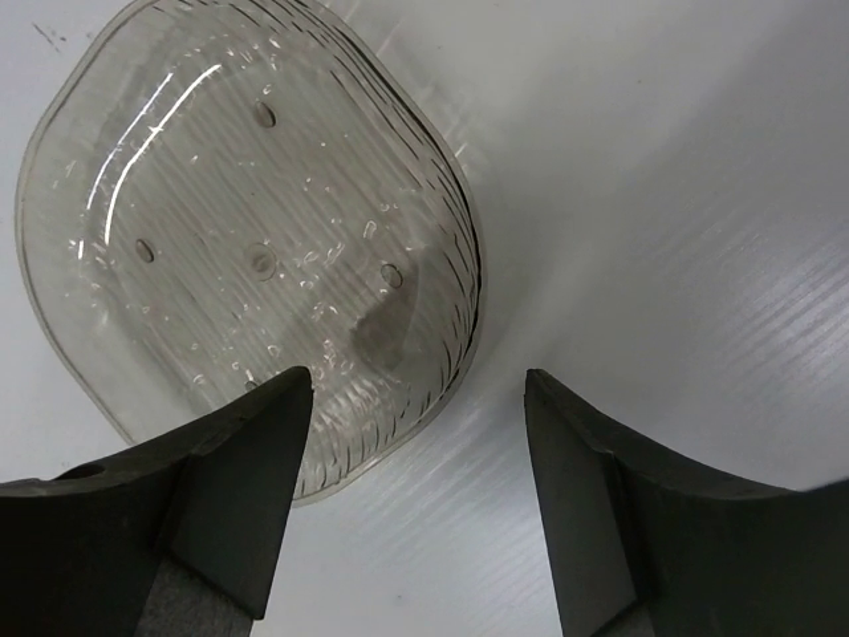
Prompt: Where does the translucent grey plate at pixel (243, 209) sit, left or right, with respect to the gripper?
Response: Left.

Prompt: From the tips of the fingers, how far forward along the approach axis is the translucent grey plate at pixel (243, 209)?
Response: 5.1 centimetres.

